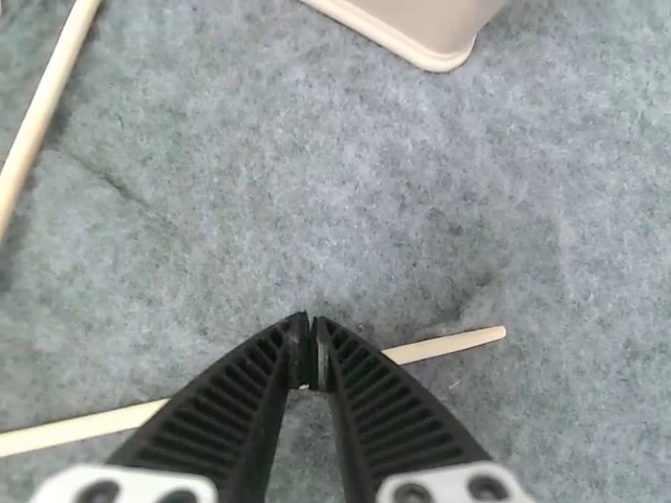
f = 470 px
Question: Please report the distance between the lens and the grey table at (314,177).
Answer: 160 millimetres

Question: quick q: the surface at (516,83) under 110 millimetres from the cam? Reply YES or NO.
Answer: NO

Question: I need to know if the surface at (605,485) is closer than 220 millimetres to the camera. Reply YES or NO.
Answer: YES

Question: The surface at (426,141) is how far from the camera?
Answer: 174 millimetres

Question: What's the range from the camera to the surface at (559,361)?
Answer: 172 millimetres

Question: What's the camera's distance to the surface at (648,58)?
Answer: 211 millimetres

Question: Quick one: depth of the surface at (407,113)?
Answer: 173 millimetres

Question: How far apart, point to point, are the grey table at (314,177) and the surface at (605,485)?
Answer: 150 millimetres

